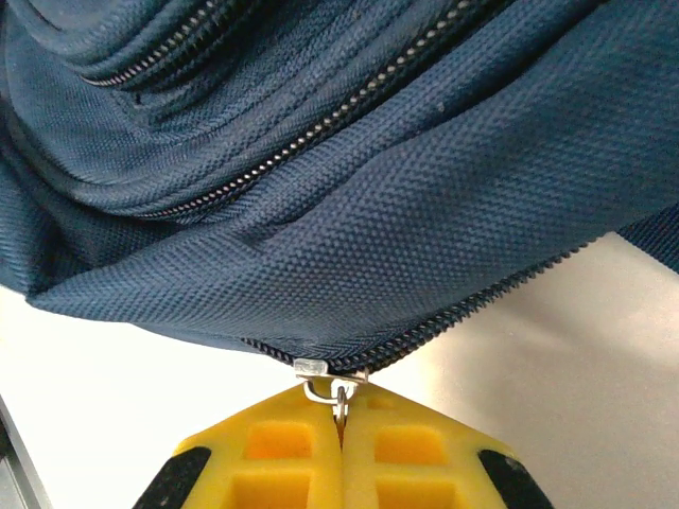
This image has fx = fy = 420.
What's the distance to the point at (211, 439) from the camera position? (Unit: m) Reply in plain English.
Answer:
Estimated at 0.066 m.
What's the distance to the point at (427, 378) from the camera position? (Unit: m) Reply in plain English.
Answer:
Estimated at 0.131 m.
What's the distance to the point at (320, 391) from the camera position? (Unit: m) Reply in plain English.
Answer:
Estimated at 0.084 m.
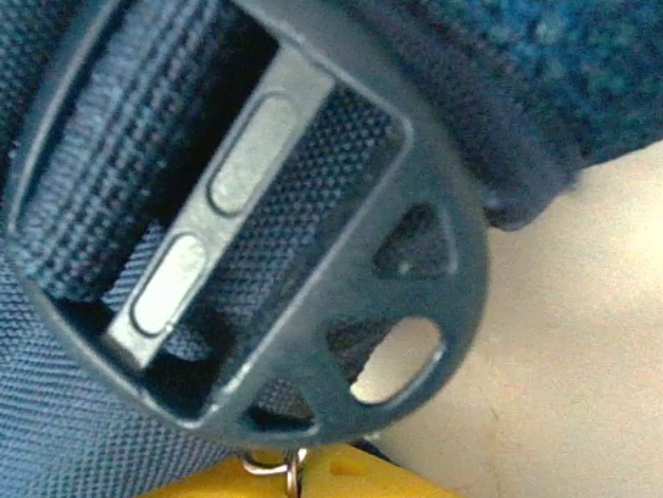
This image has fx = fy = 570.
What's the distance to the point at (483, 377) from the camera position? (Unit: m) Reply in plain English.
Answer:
Estimated at 0.102 m.
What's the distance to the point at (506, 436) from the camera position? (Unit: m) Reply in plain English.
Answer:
Estimated at 0.100 m.
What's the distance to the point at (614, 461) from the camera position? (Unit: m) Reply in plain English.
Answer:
Estimated at 0.093 m.
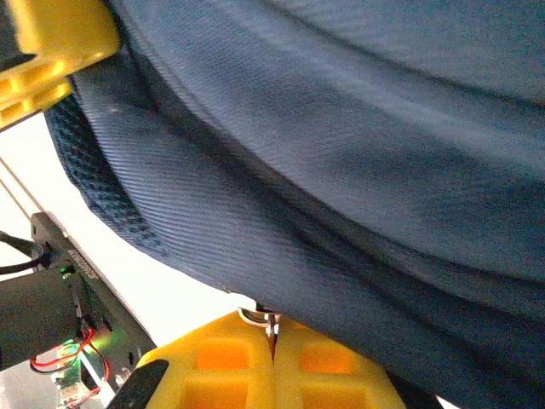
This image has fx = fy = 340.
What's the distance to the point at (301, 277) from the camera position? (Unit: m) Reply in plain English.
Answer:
Estimated at 0.067 m.
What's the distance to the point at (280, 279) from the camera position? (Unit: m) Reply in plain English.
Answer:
Estimated at 0.068 m.
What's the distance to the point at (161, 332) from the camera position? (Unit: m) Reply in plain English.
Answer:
Estimated at 0.218 m.
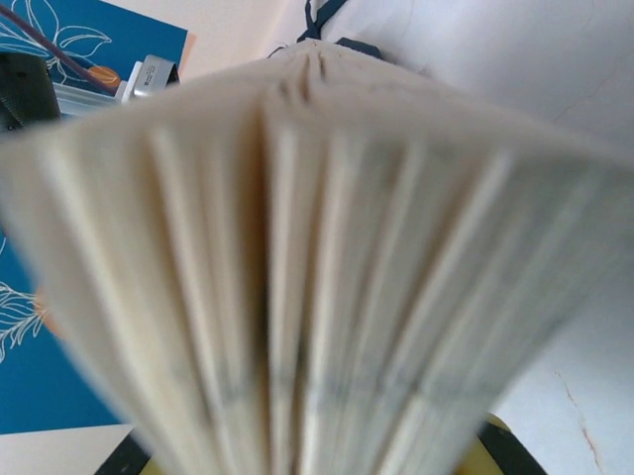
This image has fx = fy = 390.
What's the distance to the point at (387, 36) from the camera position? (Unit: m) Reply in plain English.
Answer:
Estimated at 0.332 m.
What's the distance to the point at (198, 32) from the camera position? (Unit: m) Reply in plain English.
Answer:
Estimated at 0.690 m.
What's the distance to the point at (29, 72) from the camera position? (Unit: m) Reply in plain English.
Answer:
Estimated at 0.277 m.
